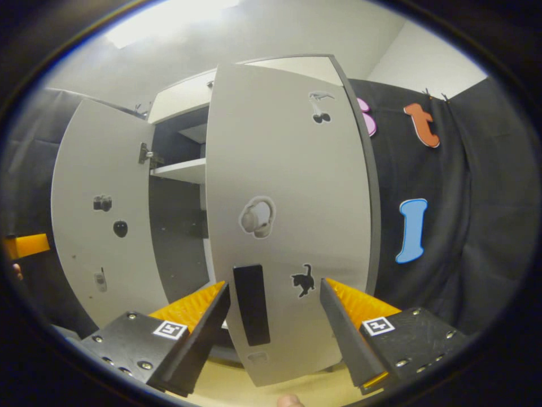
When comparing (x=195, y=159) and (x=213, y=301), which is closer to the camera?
(x=213, y=301)

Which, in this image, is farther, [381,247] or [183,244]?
[381,247]

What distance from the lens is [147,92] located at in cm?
66.4

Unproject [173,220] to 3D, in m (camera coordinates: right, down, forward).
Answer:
(-0.279, 0.053, 0.461)

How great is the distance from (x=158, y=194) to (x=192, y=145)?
0.844 ft

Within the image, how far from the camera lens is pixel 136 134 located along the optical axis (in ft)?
0.964

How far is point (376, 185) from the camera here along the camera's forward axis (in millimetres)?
277

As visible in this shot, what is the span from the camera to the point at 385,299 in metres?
0.626

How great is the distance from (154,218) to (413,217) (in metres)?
0.907

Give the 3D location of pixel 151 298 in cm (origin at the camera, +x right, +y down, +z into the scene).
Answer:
(-28.4, 25.4, 30.2)

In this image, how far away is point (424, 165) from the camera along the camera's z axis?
0.553 meters

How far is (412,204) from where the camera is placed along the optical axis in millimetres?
581

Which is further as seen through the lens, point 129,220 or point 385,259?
point 385,259

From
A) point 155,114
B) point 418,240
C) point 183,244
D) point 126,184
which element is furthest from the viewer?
point 418,240

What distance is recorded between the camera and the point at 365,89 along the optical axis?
0.595 metres

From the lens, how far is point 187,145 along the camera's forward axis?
526 mm

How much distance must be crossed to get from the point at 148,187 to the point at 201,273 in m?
0.400

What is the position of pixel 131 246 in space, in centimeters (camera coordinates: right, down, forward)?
(-29.2, 10.0, 28.4)

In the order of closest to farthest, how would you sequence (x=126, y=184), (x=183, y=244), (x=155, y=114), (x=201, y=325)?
(x=201, y=325)
(x=126, y=184)
(x=155, y=114)
(x=183, y=244)

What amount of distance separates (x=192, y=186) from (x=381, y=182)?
69.9cm

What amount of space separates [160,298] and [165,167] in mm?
373

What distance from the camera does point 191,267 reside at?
52.3cm

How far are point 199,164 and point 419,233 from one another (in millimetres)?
856
